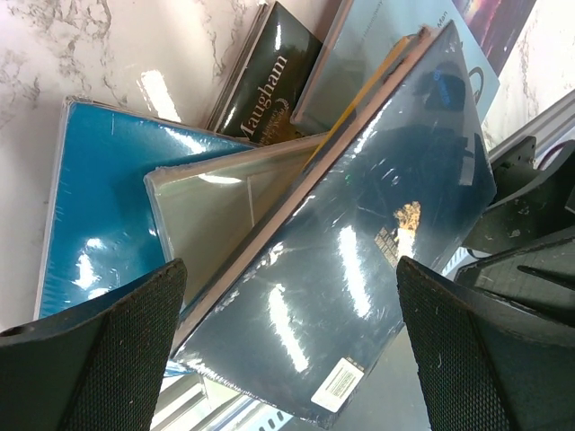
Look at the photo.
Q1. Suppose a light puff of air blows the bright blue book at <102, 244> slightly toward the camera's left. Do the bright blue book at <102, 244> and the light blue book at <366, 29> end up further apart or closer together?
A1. further apart

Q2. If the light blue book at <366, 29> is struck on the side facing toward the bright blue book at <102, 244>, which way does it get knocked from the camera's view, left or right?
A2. right

